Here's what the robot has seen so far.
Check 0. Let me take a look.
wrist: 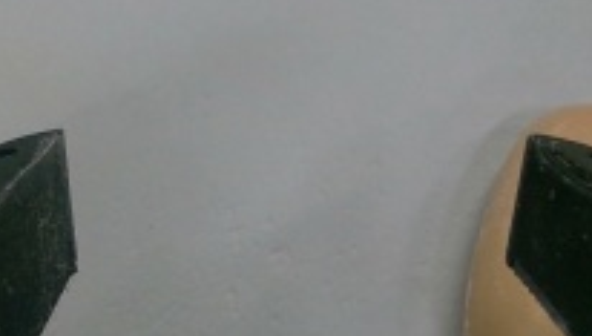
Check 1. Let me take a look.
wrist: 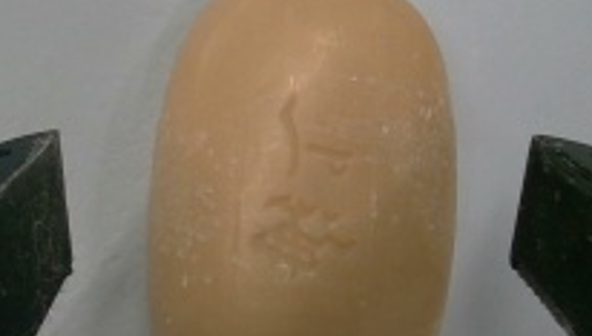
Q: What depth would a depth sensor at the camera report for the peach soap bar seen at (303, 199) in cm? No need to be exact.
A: 11 cm.
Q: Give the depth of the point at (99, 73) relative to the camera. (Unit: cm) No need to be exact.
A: 14 cm.
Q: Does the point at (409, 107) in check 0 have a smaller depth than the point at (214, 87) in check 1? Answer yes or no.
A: No.
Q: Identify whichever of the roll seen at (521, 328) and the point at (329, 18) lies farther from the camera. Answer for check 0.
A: The point at (329, 18).
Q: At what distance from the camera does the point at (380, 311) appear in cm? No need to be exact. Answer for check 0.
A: 17 cm.
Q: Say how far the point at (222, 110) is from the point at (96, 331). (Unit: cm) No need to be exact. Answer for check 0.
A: 8 cm.
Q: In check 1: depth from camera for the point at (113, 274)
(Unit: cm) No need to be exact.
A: 13 cm.
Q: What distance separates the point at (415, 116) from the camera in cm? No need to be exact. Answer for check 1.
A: 12 cm.
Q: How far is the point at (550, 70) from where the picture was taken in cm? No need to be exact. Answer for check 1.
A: 15 cm.
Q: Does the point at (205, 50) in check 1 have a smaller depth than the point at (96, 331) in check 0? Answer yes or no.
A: Yes.
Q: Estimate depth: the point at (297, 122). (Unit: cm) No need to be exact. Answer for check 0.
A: 19 cm.
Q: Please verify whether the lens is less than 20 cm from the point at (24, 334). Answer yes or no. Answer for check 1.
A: Yes.
